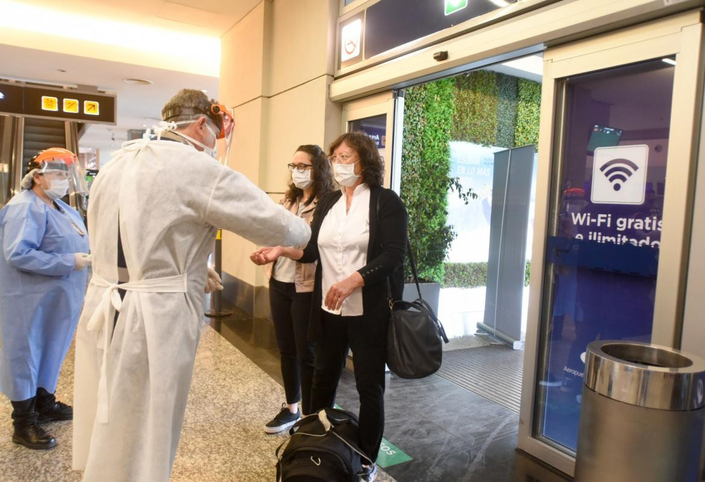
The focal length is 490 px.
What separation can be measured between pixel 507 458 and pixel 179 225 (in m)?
2.14

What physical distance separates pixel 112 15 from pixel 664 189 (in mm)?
6633

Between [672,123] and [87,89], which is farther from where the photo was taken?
[87,89]

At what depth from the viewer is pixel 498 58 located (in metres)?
2.73

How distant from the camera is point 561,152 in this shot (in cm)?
247

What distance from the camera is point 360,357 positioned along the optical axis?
210 centimetres

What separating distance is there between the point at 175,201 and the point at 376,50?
2.78 metres

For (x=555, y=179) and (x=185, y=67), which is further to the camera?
(x=185, y=67)

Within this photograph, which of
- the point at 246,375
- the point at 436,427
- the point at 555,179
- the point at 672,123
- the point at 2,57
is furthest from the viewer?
the point at 2,57

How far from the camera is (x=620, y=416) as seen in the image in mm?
1545

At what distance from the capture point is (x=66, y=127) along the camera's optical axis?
8.25 metres

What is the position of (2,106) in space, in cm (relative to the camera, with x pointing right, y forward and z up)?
(-361, 501, 139)

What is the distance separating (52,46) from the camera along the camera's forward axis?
6.58 meters

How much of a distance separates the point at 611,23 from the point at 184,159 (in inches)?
74.6

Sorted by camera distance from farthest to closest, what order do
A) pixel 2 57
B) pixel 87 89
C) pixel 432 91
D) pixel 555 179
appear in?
pixel 87 89 → pixel 2 57 → pixel 432 91 → pixel 555 179

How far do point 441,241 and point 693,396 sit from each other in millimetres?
3742

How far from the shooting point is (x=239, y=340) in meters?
4.50

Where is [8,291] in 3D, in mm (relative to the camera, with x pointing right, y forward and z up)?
(-1781, 2512, -262)

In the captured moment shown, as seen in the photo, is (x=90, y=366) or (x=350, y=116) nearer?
(x=90, y=366)

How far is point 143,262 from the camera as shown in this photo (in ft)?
4.66

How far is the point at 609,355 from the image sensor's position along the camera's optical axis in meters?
1.67

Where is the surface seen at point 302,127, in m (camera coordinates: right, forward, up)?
(-0.47, 4.60, 1.08)

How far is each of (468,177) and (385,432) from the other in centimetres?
333
